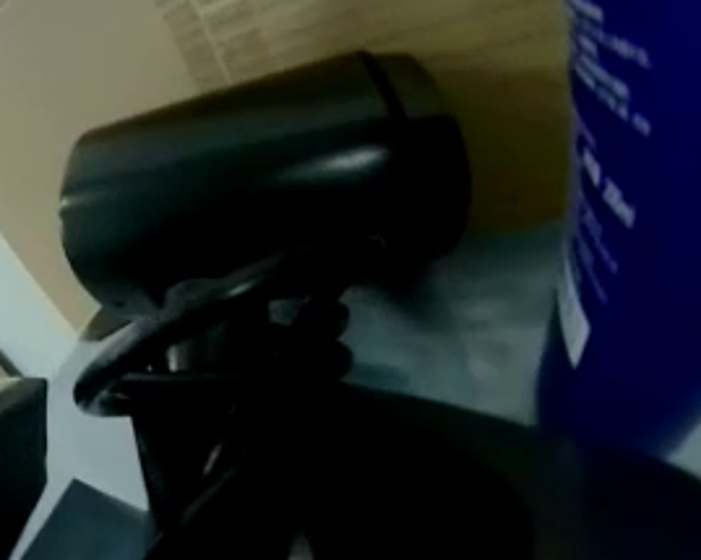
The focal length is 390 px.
Camera-wise, the black hair dryer at [267, 181] or point [126, 89], which is closer? Tell me briefly. The black hair dryer at [267, 181], it seems.
Please estimate how far point [168, 160] lies from the black hair dryer at [267, 181]. Answer in a sentence. The distance is about 0.030m.
Are the camera and point [50, 186] separated by more than 0.4m? (Y/N) N
Is point [108, 61] nearer than 0.3m to the camera or not? (Y/N) Y
Which sits further from the lens, point [415, 9] or point [110, 157]? Tell me briefly. Point [415, 9].
I'd like the distance from the camera to point [504, 191]. Answer in a sentence. It's about 0.175m away.
